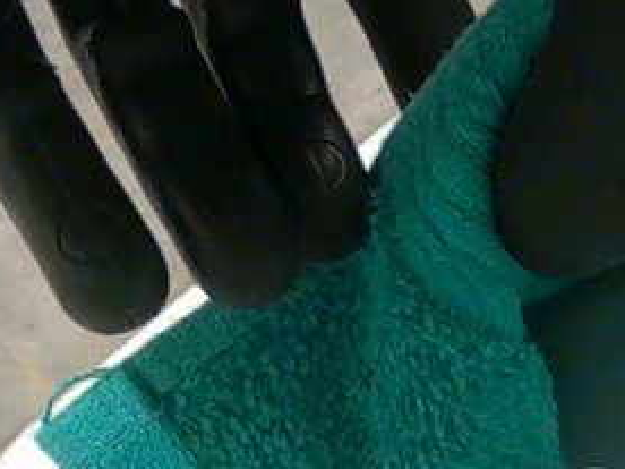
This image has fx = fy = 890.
What's the straight distance from the surface at [372, 62] over to the surface at [383, 98]? A rough figure will do.
29 millimeters.

From the surface at [32, 302], how far is the surface at [78, 365]? A rough figure will do.
61 millimeters.

Depth of the surface at [383, 98] from the viewer? A rough figure will do.
696 millimeters.

At what distance from the camera does the surface at [41, 408] appear? A rough figure will do.
694 millimeters.

